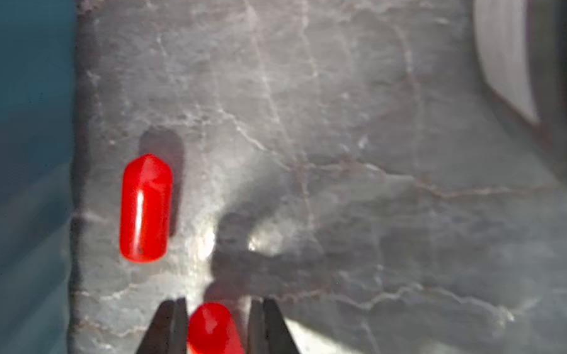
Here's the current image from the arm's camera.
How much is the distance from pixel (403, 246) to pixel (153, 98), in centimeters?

6.2

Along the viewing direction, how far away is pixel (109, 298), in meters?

0.120

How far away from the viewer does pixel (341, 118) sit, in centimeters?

9.0

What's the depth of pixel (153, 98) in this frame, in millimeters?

96

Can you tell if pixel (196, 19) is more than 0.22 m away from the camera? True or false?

False

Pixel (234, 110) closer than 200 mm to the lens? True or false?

True

